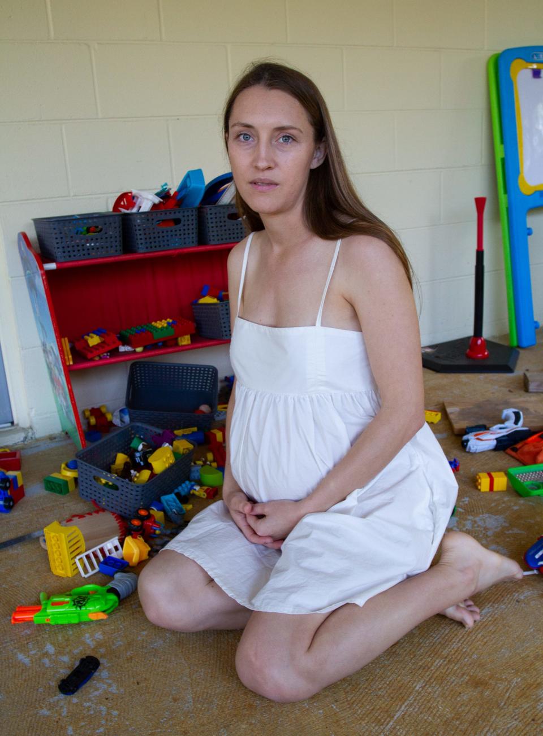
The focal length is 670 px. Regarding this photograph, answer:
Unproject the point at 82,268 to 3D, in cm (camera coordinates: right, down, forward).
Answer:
(-74, -40, 266)

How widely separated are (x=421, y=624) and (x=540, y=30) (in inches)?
128

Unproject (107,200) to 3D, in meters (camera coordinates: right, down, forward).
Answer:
(-0.64, -0.65, 2.63)

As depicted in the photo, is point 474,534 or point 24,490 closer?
point 474,534

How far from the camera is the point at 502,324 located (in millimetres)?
3742

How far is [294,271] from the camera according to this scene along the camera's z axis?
1430 mm

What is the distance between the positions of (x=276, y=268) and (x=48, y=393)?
1.55 meters

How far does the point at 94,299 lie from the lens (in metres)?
2.71

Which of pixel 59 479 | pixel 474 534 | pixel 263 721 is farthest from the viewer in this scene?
pixel 59 479

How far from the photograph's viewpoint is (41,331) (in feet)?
8.33

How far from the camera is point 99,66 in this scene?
2508 millimetres

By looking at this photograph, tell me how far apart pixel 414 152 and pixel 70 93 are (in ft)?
5.42

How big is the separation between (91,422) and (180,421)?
1.23 feet

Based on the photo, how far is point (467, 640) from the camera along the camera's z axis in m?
1.41

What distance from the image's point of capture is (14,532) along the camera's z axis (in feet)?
6.48

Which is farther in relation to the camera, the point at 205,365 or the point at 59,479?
the point at 205,365

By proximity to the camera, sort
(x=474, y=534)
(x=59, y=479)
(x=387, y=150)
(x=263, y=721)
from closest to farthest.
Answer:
(x=263, y=721)
(x=474, y=534)
(x=59, y=479)
(x=387, y=150)

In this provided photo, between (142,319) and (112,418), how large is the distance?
429mm

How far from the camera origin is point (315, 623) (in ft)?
4.00

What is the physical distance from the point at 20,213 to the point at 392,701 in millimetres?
2065

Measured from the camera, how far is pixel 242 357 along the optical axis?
1473 mm

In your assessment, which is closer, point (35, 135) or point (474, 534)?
point (474, 534)

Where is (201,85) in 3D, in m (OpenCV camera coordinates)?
(-0.28, -1.14, 2.71)
